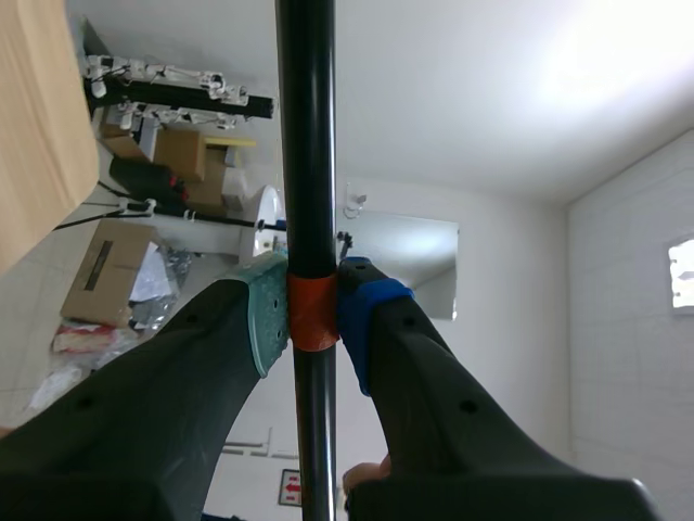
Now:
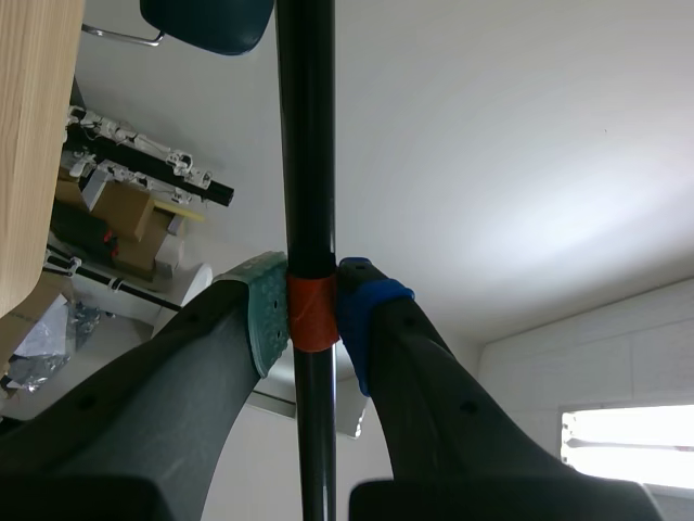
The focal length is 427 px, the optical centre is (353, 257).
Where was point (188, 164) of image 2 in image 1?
[221, 83]
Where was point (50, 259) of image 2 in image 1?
[129, 207]
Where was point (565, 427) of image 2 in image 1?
[674, 261]
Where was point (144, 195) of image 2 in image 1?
[194, 134]
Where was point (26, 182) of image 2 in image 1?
[45, 57]
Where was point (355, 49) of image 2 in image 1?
out of view
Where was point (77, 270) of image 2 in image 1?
[154, 210]
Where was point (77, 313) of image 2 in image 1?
[170, 257]
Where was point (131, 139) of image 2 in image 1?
[161, 73]
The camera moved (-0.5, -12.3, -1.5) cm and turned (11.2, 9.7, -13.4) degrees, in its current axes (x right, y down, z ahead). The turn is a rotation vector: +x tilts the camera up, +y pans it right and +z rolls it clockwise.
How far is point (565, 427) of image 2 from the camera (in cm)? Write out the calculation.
Match in image 1: (674, 261)
Lens distortion: small
Corrected for the turn = (674, 261) rotated by (-11.2, -9.7, 13.4) degrees = (564, 402)
Parallax in y = 402 − 427 = -25 px
Pixels from centre = 402 − 257 = 145 px
Depth = (focal length × move down − pixels from centre × move ahead) / parallax = (427 × (-12.3) − 145 × (-1.5)) / (-25) = (-5252.1 − (-217.5)) / (-25) = -5034.6 / (-25) = 201.4 cm
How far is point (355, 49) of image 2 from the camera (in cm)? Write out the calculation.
Match in image 1: out of view, so can't triangulate
Depth ≈ 124.0 cm
